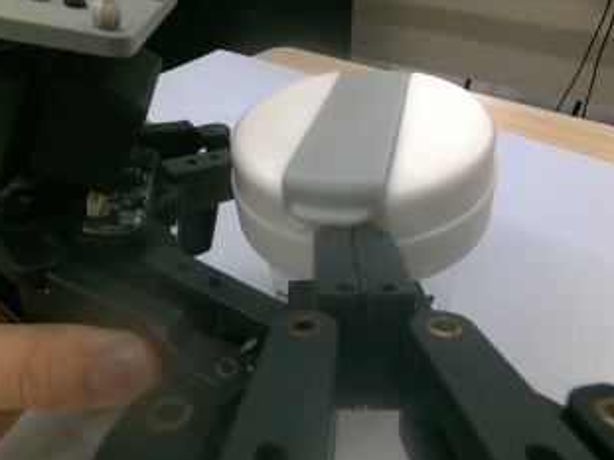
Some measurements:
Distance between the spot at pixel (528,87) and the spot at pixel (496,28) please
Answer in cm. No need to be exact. The distance is about 20 cm.
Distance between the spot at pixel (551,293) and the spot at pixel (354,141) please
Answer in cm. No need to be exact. The distance is about 17 cm.
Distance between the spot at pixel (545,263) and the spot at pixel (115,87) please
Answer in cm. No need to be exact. The distance is about 23 cm.
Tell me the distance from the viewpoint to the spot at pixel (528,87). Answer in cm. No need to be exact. 131 cm, roughly.
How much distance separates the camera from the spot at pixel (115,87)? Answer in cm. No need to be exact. Depth: 10 cm.
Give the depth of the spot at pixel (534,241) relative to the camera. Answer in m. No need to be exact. It's roughly 0.25 m from the lens.
